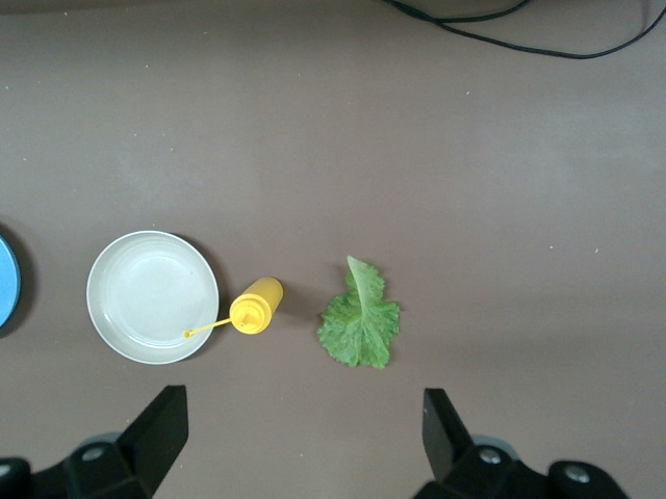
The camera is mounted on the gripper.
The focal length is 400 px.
Can you tell how far the spot at (270,402) is from the camera? Answer: approximately 0.617 m
Distance of the spot at (61,150) from camera < 0.3 m? Return a boolean. Answer: false
what is distance of the spot at (337,182) to the camera Answer: approximately 0.581 m
does the camera sit more than 0.3 m from the spot at (188,205)
Return a boolean. Answer: true
The spot at (258,220) and the spot at (188,205): distance? Answer: approximately 0.107 m
How far are the spot at (154,146) and the spot at (61,150) from each other? Answer: approximately 0.143 m
